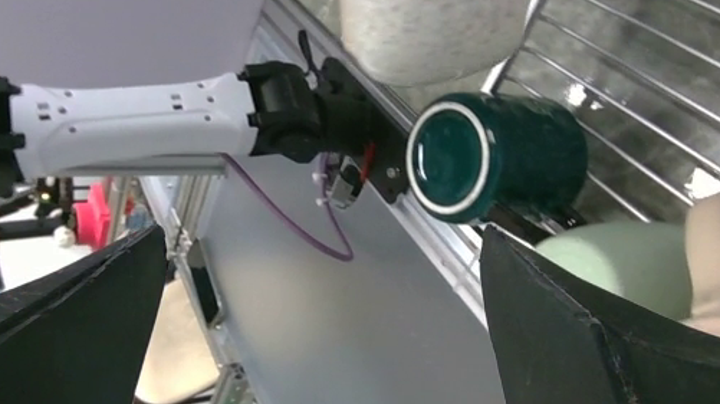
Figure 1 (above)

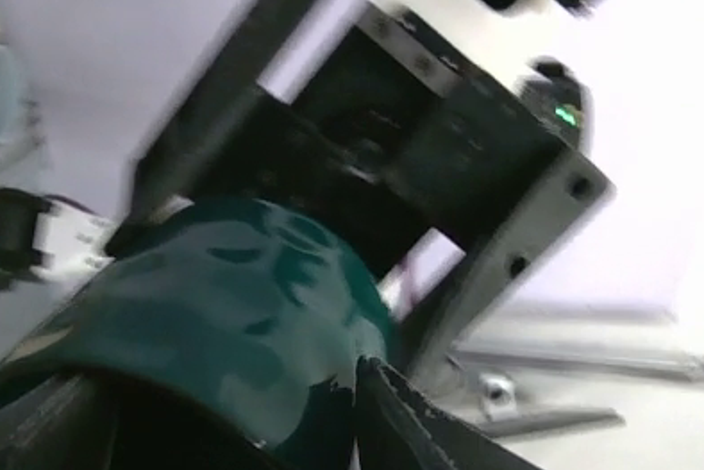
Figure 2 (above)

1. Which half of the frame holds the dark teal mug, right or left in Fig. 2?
left
